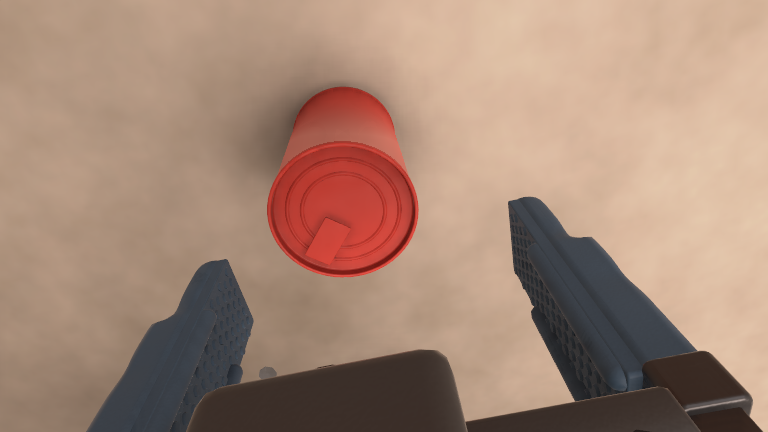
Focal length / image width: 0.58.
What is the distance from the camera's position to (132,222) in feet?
1.11

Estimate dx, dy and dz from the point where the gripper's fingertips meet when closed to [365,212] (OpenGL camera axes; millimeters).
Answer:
(-6, 18, -63)

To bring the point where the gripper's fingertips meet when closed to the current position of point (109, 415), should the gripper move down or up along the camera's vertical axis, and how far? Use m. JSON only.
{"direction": "down", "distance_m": 0.027}

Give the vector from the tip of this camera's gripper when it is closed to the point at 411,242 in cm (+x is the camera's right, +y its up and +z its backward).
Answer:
(2.6, -0.5, -20.8)

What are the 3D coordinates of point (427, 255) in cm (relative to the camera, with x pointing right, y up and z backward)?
(3.6, -3.2, -37.3)

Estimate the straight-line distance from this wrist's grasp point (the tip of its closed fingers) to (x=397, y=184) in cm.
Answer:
6.6

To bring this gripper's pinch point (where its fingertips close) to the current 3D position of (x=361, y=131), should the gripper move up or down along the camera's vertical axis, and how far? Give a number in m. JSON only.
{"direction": "up", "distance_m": 0.058}

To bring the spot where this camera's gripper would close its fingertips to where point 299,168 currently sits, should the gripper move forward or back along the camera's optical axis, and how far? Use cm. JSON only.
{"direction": "forward", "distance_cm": 5.0}

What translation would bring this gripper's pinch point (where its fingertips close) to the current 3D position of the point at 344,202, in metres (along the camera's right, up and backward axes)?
(-0.015, 0.023, -0.059)

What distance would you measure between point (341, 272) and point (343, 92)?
0.406 ft

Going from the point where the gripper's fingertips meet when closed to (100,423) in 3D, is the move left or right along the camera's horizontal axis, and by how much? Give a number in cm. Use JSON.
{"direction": "left", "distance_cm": 5.7}

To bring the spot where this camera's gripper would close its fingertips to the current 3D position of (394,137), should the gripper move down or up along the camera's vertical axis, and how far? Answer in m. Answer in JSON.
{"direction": "up", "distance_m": 0.062}

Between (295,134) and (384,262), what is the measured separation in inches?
3.40

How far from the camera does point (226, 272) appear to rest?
0.489ft

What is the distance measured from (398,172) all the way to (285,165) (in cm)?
5.2

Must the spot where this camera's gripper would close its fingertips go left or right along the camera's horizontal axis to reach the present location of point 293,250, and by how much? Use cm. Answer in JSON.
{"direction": "left", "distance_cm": 4.2}

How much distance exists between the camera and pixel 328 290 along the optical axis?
0.38m

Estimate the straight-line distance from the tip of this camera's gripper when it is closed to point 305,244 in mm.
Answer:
77

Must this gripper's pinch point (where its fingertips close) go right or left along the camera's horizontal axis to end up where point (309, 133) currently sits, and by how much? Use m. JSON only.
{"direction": "left", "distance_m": 0.034}

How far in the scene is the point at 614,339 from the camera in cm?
9.0
